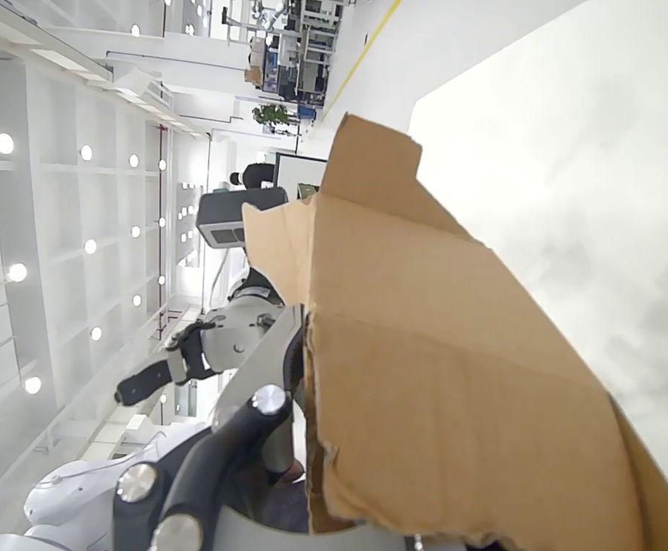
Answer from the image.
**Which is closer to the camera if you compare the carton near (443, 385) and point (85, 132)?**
Closer: the carton near (443, 385)

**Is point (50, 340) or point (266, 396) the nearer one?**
The nearer one is point (266, 396).

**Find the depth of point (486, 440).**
It's roughly 7.1 cm from the lens.

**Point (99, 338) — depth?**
Approximately 561.8 cm.

